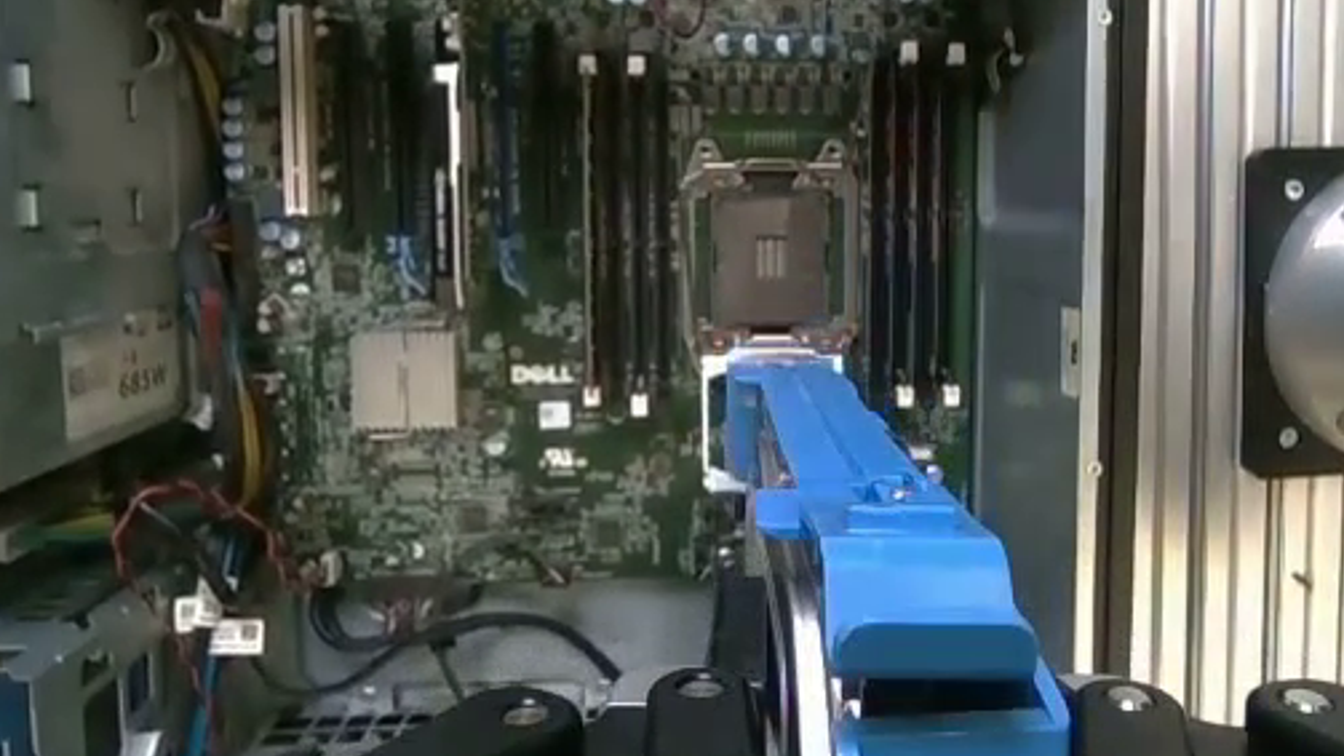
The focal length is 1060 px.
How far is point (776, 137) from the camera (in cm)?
46.4
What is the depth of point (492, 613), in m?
0.48
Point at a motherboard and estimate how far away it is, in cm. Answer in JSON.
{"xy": [551, 164], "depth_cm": 45.7}
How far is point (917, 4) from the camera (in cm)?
46.1
